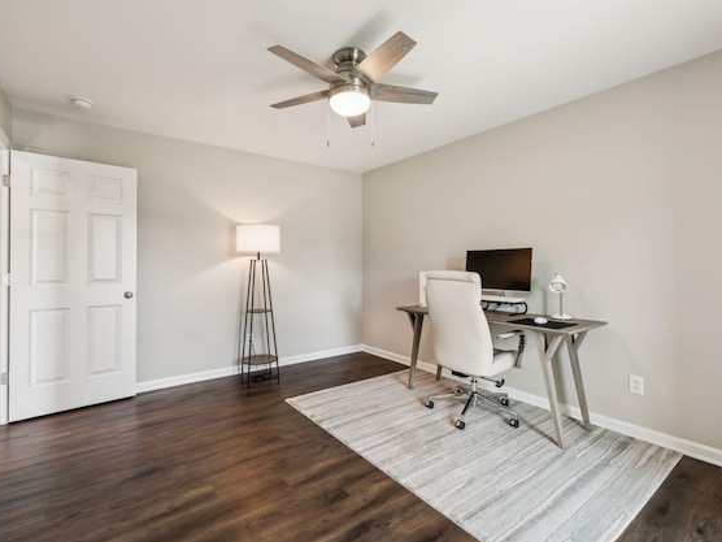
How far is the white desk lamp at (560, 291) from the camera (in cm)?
262.9
